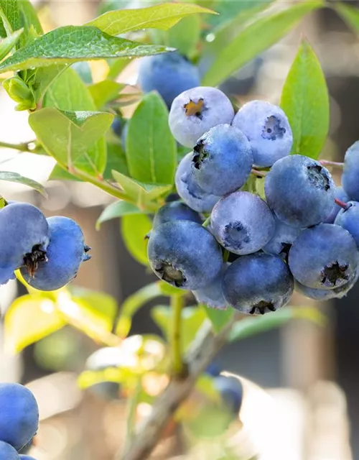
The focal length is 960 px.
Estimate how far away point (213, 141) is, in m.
0.179
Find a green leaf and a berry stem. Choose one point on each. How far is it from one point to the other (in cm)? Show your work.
Green leaf: pixel (306, 103), depth ≈ 21.2 cm
Berry stem: pixel (176, 337), depth ≈ 26.2 cm
Difference in the image plane ≈ 6.4 cm
Depth difference = 26.2 - 21.2 = 5.0 cm
Distance = sqrt(difference in the image plane^2 + depth difference^2) = sqrt(6.4^2 + 5.0^2) = 8.1 cm
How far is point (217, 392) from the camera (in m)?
0.323
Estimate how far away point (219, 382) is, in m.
0.326
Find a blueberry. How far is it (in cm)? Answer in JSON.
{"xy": [184, 254], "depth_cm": 18.2}
